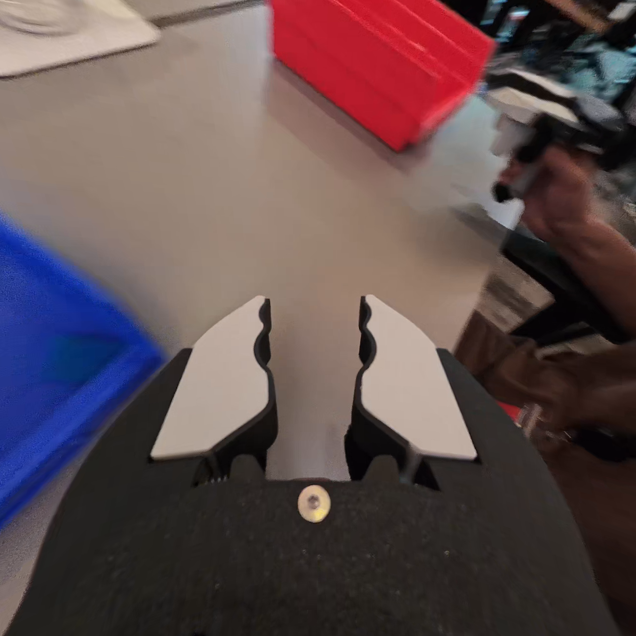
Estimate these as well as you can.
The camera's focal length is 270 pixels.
Q: How far from the camera would you say the spot at pixel 15,20 is? Measure in metres.
A: Approx. 0.308 m
Q: Which of the spot at pixel 234,282 or the spot at pixel 390,347 is the shorter distance from the camera?
A: The spot at pixel 390,347
Q: Depth reading at the spot at pixel 184,525? Measure in metres.
A: Approx. 0.046 m
Q: Depth reading at the spot at pixel 557,437? Measure in metres.
A: Approx. 0.283 m
Q: Quick one: depth of the spot at pixel 349,554? Measure in metres.
A: Approx. 0.043 m
Q: Is the spot at pixel 407,73 less than 0.6 m out from the lens?
A: Yes
Q: How far are the spot at pixel 234,282 and the spot at pixel 184,525 from each other? Measure in metres.
A: Approx. 0.235 m
